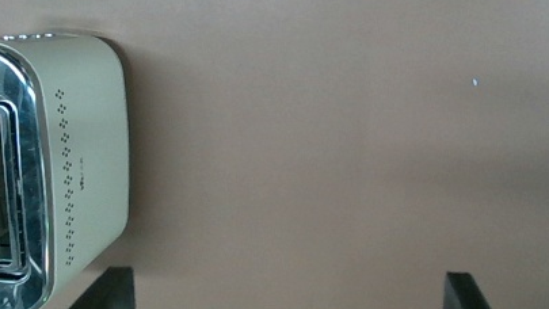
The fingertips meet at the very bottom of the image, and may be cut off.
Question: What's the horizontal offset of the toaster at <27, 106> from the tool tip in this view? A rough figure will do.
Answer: Probably 24 cm left.

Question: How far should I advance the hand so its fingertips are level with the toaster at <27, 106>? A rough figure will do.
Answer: Roughly 28 cm.

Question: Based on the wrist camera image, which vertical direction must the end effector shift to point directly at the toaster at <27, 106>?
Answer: I'd say up.

